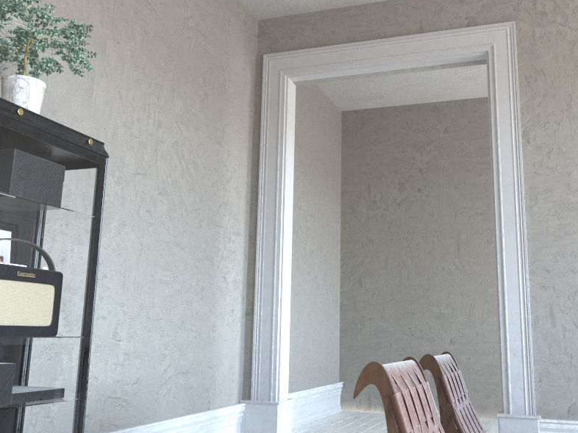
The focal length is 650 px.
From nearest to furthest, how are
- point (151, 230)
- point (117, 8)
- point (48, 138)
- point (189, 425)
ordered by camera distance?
point (48, 138) → point (117, 8) → point (151, 230) → point (189, 425)

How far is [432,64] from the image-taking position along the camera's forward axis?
188 inches

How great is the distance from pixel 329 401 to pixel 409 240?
6.08ft

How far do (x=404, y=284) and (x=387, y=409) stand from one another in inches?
206

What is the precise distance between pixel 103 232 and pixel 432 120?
181 inches

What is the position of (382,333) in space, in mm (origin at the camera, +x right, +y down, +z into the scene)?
(987, 1227, 6861)

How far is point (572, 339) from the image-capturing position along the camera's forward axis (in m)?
4.06

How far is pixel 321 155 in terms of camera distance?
6.73 metres

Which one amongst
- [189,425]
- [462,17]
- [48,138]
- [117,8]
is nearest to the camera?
[48,138]

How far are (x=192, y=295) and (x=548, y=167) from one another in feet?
8.18

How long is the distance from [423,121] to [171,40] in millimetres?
3747

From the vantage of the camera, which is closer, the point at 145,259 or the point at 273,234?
the point at 145,259

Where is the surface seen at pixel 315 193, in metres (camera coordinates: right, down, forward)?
(0.26, -0.23, 6.49)

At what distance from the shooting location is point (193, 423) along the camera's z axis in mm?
4072

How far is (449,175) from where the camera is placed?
22.6ft

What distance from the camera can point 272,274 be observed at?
4.86 meters

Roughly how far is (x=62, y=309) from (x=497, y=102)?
3338mm

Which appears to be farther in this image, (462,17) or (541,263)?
(462,17)

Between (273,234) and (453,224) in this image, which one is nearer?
(273,234)

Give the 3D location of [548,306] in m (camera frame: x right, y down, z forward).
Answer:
(1.67, 0.58, 4.14)

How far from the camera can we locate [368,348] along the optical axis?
689cm

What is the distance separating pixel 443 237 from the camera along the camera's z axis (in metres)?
6.79

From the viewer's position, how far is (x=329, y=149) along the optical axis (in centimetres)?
700
